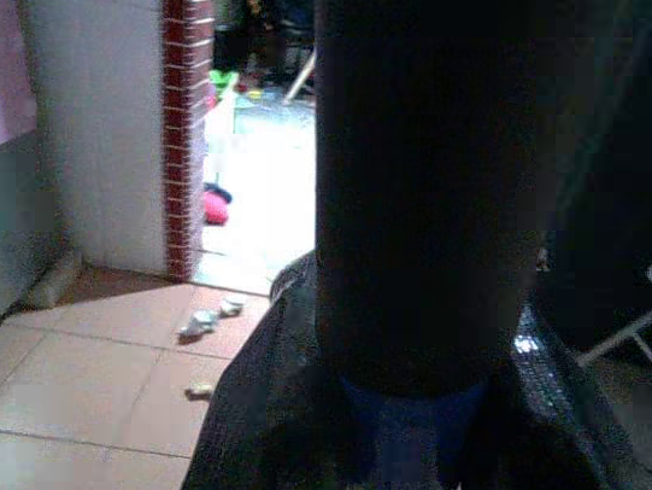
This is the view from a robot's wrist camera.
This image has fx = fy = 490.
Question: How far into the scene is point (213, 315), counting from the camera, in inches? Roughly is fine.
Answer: 51 in

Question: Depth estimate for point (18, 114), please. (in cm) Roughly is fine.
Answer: 105 cm

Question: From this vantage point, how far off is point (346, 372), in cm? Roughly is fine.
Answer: 6 cm

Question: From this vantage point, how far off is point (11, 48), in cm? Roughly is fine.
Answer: 101 cm

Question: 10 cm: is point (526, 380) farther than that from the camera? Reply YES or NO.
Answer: NO

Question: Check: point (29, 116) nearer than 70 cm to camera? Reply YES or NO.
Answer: NO

